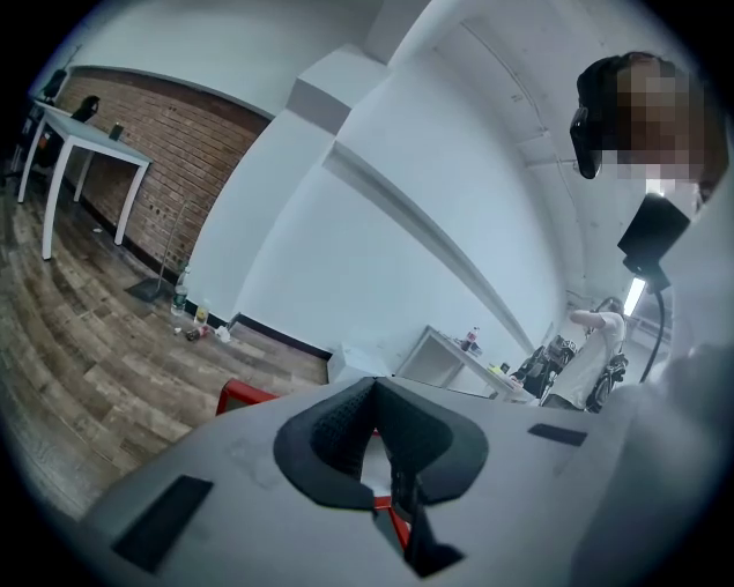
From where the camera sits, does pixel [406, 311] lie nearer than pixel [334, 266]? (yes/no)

No

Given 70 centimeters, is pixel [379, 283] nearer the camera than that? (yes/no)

No

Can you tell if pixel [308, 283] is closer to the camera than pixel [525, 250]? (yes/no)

Yes

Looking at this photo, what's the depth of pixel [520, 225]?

156 centimeters

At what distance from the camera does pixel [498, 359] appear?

243 centimeters

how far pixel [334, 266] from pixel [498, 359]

302 centimeters

